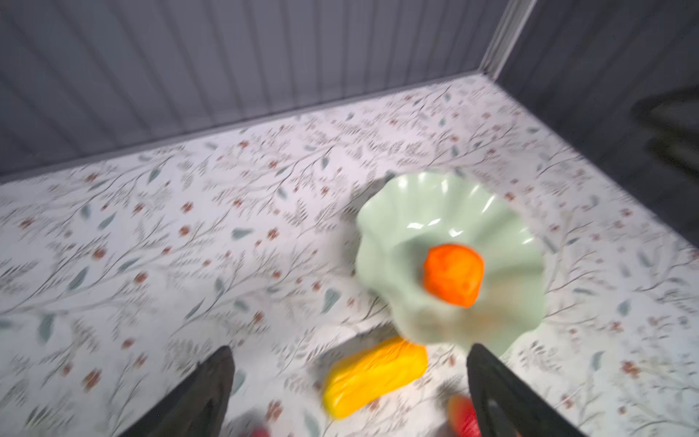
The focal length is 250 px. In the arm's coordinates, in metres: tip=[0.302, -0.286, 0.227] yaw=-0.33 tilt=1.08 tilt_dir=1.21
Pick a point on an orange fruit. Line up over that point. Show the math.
Orange fruit: at (455, 266)
Spot straight below the gripper: (338, 386)
Offset right in the picture ≈ 0.129 m
Offset up in the picture ≈ 0.104 m
Picture right, in the arm's axes = (cos(yaw), sin(yaw)) = (cos(-0.33), sin(-0.33)) = (0.946, -0.324)
Picture up, in the arm's axes = (-sin(yaw), cos(yaw)) = (0.324, 0.946)
Move = offset right × picture right + offset up × picture up = 0.129 × (0.946, -0.324) + 0.104 × (0.324, 0.946) = (0.156, 0.057) m
Target = tip + move = (0.302, -0.286) + (0.156, 0.057) = (0.458, -0.229) m
Distance to move = √(0.156² + 0.057²) = 0.166 m
Lined up already (within 0.02 m)? 0.166 ≥ 0.02, so no
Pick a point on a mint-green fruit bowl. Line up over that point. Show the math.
Mint-green fruit bowl: at (428, 210)
Spot straight below the gripper: (338, 386)
Offset right in the picture ≈ 0.131 m
Offset up in the picture ≈ 0.206 m
Picture right, in the arm's axes = (cos(yaw), sin(yaw)) = (cos(-0.33), sin(-0.33)) = (0.946, -0.324)
Picture up, in the arm's axes = (-sin(yaw), cos(yaw)) = (0.324, 0.946)
Move = offset right × picture right + offset up × picture up = 0.131 × (0.946, -0.324) + 0.206 × (0.324, 0.946) = (0.191, 0.152) m
Target = tip + move = (0.302, -0.286) + (0.191, 0.152) = (0.493, -0.134) m
Distance to move = √(0.191² + 0.152²) = 0.244 m
Lined up already (within 0.02 m)? 0.244 ≥ 0.02, so no
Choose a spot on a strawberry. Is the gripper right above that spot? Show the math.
Strawberry: at (459, 410)
Spot straight below the gripper: (338, 386)
Offset right in the picture ≈ 0.120 m
Offset up in the picture ≈ -0.020 m
Picture right, in the arm's axes = (cos(yaw), sin(yaw)) = (cos(-0.33), sin(-0.33)) = (0.946, -0.324)
Picture up, in the arm's axes = (-sin(yaw), cos(yaw)) = (0.324, 0.946)
Move = offset right × picture right + offset up × picture up = 0.120 × (0.946, -0.324) + (-0.020) × (0.324, 0.946) = (0.107, -0.058) m
Target = tip + move = (0.302, -0.286) + (0.107, -0.058) = (0.409, -0.344) m
Distance to move = √(0.107² + (-0.058)²) = 0.122 m
Lined up (within 0.02 m)? 0.122 ≥ 0.02, so no
